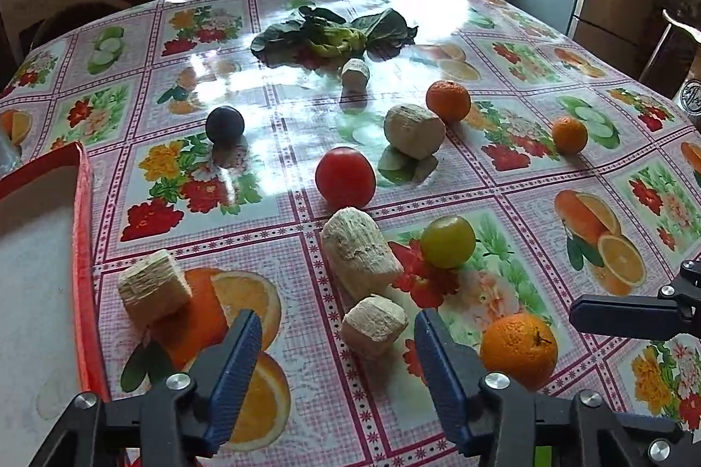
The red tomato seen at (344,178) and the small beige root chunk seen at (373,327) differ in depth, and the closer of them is the small beige root chunk.
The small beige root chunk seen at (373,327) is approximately 21 mm in width.
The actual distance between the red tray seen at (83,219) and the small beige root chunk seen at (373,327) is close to 164 mm.
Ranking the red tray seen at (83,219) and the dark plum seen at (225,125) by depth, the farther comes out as the dark plum.
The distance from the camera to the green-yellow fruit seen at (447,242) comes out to 151 mm.
